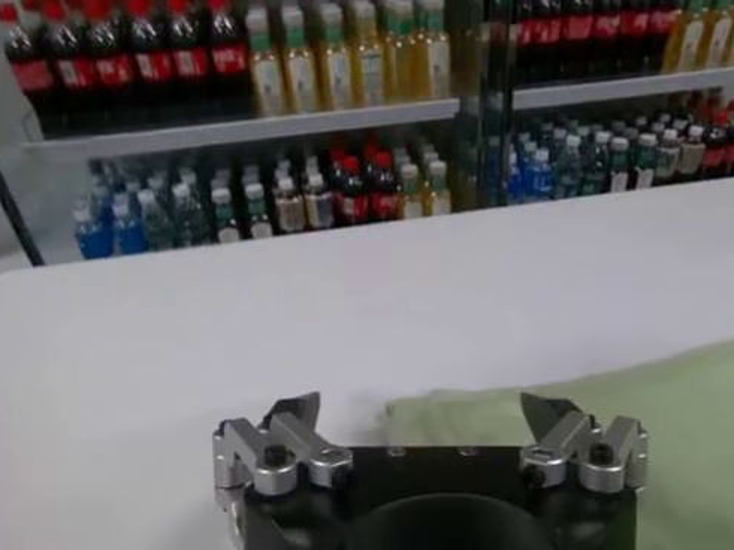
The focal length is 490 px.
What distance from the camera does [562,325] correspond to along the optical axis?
0.313 meters

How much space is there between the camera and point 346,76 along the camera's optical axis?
1.042m

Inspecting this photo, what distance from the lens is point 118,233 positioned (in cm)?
110.7

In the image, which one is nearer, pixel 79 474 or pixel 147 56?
pixel 79 474

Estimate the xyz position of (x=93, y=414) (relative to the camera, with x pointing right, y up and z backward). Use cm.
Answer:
(-15.1, -7.7, -27.9)

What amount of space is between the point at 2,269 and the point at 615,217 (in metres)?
1.920

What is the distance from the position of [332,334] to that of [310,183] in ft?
2.827

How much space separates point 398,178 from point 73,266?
865 millimetres

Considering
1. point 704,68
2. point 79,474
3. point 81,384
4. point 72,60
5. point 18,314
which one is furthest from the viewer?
point 704,68

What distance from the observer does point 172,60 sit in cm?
97.2

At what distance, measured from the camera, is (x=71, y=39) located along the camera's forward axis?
3.058 ft

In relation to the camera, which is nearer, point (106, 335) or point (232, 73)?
point (106, 335)

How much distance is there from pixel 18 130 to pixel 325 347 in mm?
992

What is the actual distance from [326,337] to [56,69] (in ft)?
3.093

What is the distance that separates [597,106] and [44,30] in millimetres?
1345

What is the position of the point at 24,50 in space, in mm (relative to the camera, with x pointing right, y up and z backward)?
(-622, 409, -929)

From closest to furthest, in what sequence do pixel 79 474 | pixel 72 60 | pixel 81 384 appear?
pixel 79 474 < pixel 81 384 < pixel 72 60

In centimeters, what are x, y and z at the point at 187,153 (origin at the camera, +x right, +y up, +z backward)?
(-44.9, 30.6, -126.2)

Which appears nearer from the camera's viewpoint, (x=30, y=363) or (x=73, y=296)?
(x=30, y=363)

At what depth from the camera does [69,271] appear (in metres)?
0.403

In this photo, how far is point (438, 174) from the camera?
3.852 ft

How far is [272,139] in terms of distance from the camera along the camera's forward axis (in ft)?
4.234

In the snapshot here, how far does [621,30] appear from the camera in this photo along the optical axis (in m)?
1.089
